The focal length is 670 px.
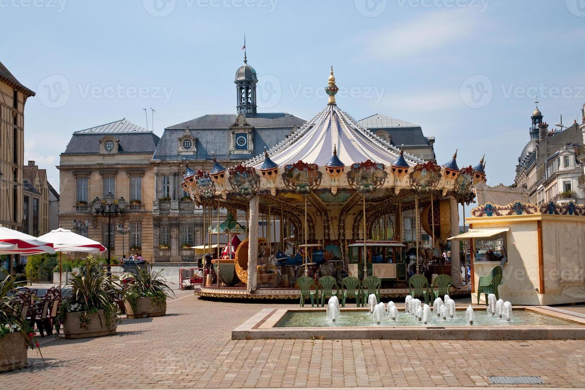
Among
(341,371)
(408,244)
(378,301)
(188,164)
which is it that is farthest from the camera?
(188,164)

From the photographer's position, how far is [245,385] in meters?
8.09

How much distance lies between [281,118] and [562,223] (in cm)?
4373

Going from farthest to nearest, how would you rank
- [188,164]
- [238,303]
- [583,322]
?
[188,164] > [238,303] > [583,322]

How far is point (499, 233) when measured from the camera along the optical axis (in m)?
17.7

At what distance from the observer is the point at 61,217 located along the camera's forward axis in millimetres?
59500

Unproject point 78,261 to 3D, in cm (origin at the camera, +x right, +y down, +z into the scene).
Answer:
(-975, 302, 3072)

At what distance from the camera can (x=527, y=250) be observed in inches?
690

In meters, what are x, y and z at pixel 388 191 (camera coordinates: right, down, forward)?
(3.12, -0.11, 21.97)

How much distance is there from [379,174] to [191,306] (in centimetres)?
679

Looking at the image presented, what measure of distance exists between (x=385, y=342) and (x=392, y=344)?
0.55 ft

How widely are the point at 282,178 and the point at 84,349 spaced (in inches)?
405

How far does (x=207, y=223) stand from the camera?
54031 mm

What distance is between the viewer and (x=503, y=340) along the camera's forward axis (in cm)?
1104

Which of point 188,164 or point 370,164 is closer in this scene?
point 370,164

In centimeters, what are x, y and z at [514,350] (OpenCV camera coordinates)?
(332, 233, 1010)

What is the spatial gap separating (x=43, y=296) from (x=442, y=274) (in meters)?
10.2

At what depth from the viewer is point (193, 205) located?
5750 centimetres

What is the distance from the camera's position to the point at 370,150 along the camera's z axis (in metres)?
23.0

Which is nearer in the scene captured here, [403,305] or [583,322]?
[583,322]

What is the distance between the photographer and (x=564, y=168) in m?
59.5

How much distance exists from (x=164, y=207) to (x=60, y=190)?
9720 mm

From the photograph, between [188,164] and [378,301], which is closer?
[378,301]
